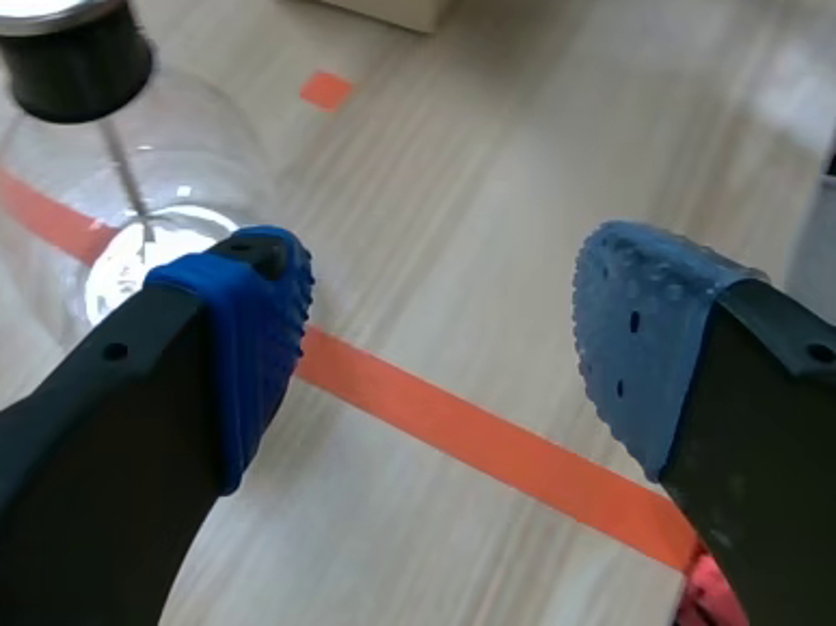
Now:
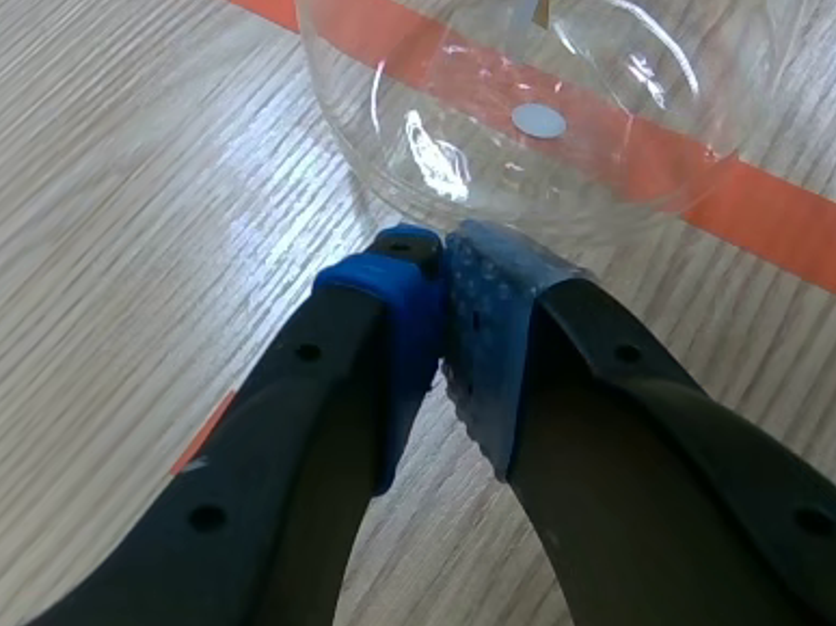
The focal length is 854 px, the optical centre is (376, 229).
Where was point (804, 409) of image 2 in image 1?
[299, 455]
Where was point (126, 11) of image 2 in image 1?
out of view
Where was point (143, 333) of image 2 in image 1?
out of view
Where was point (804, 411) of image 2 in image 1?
[299, 456]
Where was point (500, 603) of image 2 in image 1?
hidden
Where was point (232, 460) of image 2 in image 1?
on the gripper
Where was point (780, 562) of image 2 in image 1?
on the gripper
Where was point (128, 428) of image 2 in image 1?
out of view
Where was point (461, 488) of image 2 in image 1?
hidden
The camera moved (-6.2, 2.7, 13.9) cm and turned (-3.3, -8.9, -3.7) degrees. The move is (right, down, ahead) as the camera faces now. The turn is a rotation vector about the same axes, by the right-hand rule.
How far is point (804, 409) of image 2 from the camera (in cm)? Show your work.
Match in image 1: (299, 455)
Lens distortion: small
With the camera's turn undone = (299, 455) rotated by (3.3, 8.9, 3.7) degrees = (419, 401)
Disparity in x = 419 - 804 = -385 px
Pixels from centre = 419 - 376 = 43 px
Depth = (focal length * move right - pixels from centre * move ahead) / disparity = (854 * (-6.2) - 43 * 13.9) / (-385) = (-5294.8 - 597.7) / (-385) = -5892.5 / (-385) = 15.3 cm
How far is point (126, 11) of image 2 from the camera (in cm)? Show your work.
Match in image 1: out of view, so can't triangulate
Estimated depth ~ 23.3 cm
